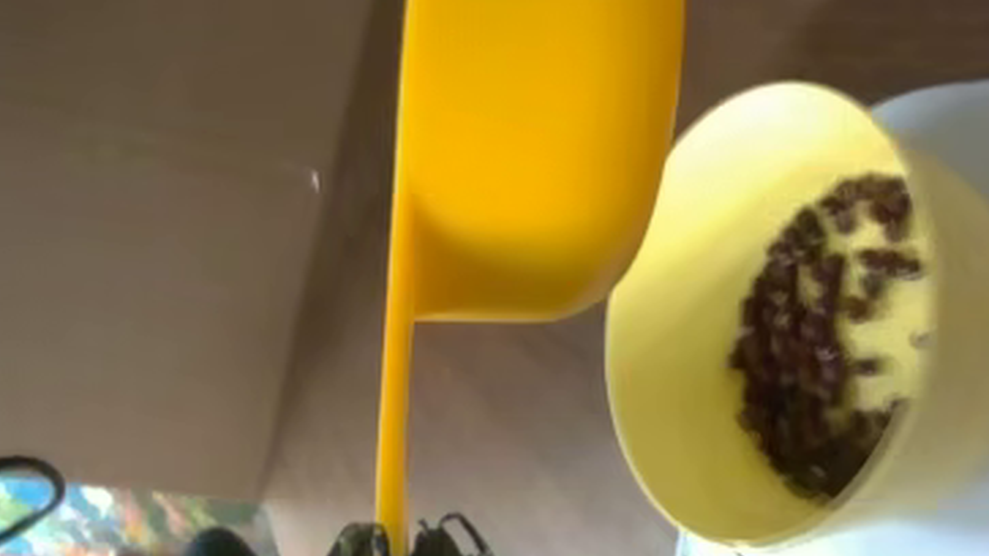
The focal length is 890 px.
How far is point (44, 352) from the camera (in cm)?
99.1
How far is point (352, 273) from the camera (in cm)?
85.8
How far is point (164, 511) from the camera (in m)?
2.864
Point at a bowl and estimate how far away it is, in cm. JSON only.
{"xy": [786, 137], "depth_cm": 24.3}
